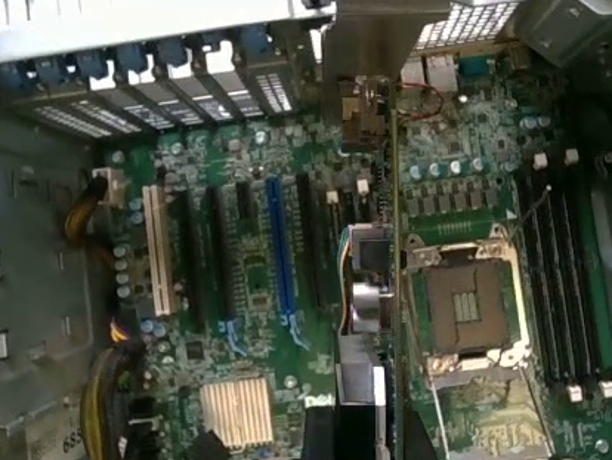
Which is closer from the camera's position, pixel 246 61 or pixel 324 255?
pixel 246 61

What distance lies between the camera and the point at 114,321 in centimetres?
37.0

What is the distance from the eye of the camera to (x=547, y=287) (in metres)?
0.38

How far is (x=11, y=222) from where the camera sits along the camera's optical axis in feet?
0.98

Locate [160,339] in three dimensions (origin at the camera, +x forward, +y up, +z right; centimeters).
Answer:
(39.6, -7.3, -9.8)

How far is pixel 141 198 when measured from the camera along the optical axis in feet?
1.30

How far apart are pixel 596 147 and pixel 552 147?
2.9cm

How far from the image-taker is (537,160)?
36.3cm

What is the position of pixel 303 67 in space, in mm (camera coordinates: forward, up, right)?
(347, 98, -1)

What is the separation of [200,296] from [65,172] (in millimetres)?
117

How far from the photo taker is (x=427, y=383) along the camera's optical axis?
14.99 inches

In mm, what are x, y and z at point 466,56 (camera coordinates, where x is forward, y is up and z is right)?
(377, 114, 106)

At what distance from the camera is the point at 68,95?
29.4 cm

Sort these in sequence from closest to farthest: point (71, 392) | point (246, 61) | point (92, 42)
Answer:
point (92, 42)
point (246, 61)
point (71, 392)

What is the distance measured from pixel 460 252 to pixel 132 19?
246 mm

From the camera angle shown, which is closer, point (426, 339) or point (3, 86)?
point (3, 86)

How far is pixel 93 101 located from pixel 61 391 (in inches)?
6.37

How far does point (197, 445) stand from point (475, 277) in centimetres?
20.2

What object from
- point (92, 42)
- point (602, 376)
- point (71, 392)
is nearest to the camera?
point (92, 42)

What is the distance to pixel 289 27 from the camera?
291 millimetres

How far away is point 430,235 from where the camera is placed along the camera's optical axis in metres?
0.39

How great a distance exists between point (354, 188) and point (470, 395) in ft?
0.51

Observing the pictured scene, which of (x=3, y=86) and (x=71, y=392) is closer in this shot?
(x=3, y=86)
